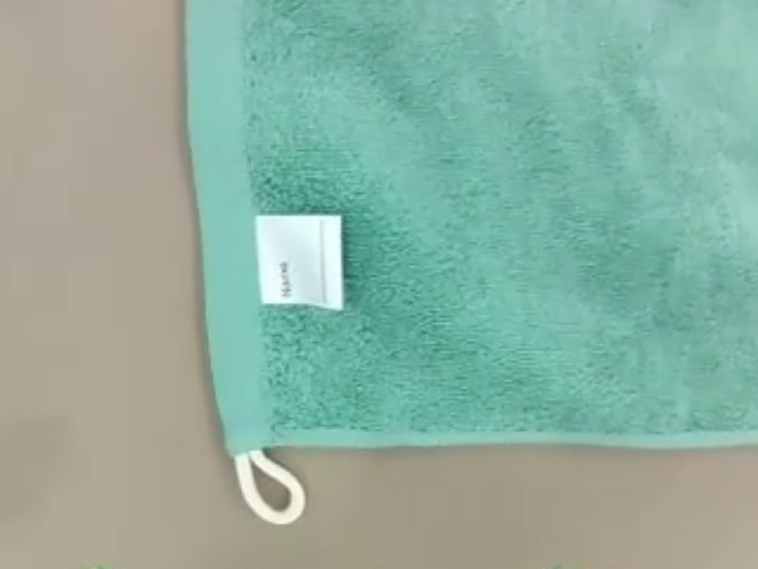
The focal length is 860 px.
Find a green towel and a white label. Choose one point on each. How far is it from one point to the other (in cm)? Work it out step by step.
Green towel: at (645, 91), depth ≈ 27.0 cm
White label: at (299, 245), depth ≈ 28.7 cm
Difference across the image ≈ 13.2 cm
Depth difference = 28.7 - 27.0 = 1.7 cm
Straight-line distance = sqrt(difference across the image^2 + depth difference^2) = sqrt(13.2^2 + 1.7^2) = 13.3 cm
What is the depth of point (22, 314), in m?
0.295
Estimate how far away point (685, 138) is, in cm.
27.5
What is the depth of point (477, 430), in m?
0.309
